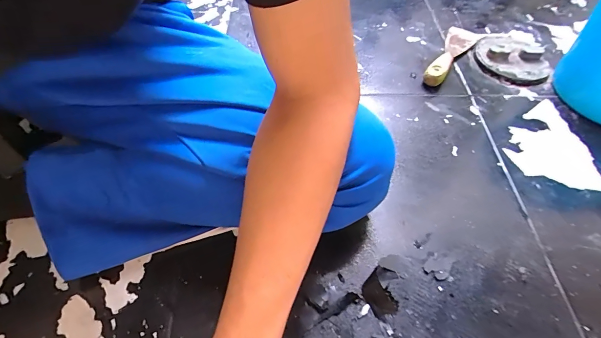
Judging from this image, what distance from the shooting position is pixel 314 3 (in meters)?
0.22

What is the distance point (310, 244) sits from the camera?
10.38 inches

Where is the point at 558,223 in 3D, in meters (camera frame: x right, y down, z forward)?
(0.319, 0.068, 0.415)

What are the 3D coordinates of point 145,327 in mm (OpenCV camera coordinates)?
(-152, 156, 327)

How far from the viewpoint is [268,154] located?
0.858 ft

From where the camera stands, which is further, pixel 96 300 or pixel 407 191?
pixel 407 191

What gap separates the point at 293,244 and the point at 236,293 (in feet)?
0.18

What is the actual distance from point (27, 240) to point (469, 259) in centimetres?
50.3

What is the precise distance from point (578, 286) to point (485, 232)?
0.10m

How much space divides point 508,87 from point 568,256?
327 millimetres

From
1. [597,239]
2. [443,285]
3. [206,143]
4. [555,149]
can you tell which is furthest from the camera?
[555,149]

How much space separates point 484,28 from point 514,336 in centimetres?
64.8

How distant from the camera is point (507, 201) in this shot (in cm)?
43.4

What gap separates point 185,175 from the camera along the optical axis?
12.85 inches

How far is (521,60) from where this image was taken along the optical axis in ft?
2.04

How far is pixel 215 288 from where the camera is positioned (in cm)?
35.6

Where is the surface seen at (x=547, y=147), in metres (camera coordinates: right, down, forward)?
(0.403, -0.036, 0.546)

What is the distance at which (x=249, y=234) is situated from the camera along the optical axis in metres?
0.26

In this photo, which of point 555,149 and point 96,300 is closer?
point 96,300

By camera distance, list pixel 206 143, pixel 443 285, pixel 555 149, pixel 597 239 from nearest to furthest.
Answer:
pixel 206 143, pixel 443 285, pixel 597 239, pixel 555 149

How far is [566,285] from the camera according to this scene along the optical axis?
368 mm

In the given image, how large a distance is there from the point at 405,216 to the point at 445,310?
0.12 meters

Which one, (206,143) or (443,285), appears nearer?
(206,143)
